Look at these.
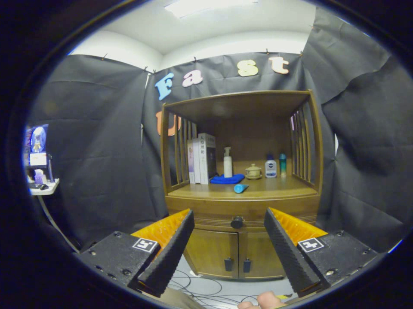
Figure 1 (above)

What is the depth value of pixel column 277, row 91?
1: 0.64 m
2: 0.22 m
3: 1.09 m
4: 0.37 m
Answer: 4
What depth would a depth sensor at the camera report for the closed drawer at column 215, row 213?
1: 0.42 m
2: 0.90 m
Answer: 1
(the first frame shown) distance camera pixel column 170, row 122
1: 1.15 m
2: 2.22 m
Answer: 1
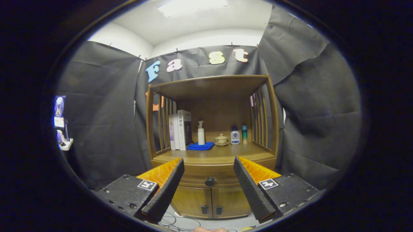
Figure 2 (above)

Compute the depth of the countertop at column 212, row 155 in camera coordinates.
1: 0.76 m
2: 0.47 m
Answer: 2
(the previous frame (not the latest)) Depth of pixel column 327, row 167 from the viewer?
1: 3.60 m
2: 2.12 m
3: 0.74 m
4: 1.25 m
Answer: 3
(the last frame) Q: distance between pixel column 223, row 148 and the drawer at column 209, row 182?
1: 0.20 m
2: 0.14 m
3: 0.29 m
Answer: 3
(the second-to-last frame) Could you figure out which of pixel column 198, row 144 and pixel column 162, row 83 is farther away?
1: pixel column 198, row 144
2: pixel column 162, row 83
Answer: 2
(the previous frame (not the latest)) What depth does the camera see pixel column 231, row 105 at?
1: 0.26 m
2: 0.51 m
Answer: 2
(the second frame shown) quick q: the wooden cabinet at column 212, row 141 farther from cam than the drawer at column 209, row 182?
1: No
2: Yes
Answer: 2
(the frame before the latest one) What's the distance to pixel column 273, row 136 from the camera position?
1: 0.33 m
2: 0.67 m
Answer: 2
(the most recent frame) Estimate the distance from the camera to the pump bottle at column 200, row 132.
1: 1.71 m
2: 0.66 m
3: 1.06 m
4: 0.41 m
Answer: 2
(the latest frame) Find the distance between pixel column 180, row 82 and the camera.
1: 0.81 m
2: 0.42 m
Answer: 2
